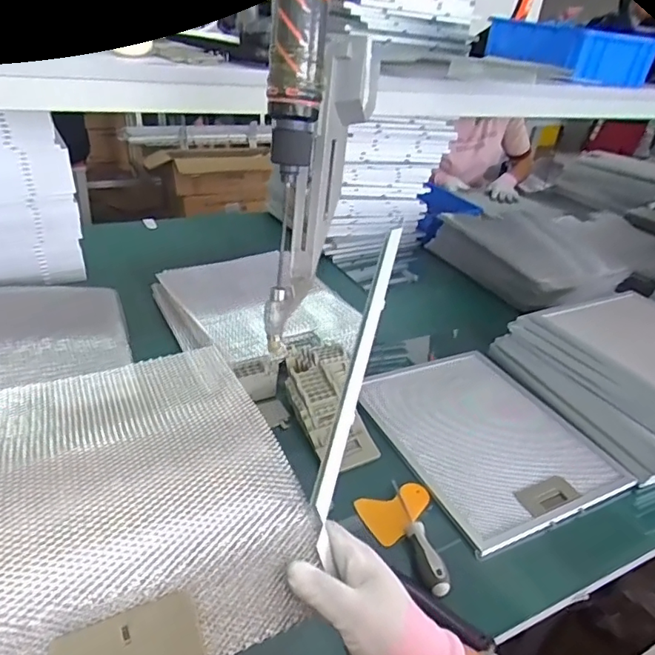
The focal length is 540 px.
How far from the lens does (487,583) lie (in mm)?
928

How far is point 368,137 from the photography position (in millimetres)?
1161

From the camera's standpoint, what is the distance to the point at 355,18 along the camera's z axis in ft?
3.371

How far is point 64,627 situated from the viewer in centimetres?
32.5

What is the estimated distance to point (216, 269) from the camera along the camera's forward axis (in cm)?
98.7

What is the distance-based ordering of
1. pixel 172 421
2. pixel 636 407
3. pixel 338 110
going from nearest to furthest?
pixel 338 110 < pixel 172 421 < pixel 636 407

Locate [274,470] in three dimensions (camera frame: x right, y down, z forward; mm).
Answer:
(-42, 113, 423)

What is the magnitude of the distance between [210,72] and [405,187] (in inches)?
29.78

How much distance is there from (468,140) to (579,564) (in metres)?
1.595

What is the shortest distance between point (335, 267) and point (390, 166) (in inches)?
10.14

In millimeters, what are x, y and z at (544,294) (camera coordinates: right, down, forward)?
(425, -64, 1059)

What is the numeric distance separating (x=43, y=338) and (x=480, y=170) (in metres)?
1.766

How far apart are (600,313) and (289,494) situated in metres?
0.925

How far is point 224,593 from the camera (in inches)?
14.15

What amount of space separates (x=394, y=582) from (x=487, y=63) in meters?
0.552

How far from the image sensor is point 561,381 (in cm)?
83.7

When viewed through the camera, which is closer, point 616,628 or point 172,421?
point 172,421

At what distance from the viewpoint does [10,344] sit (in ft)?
2.561

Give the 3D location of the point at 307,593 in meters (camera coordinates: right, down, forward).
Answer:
(-0.013, 0.181, 0.362)

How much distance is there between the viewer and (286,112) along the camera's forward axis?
0.349m

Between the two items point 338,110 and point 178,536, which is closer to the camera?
point 178,536

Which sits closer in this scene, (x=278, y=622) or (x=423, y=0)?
(x=278, y=622)

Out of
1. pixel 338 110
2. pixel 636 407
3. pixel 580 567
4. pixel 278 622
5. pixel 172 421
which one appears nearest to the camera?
pixel 278 622
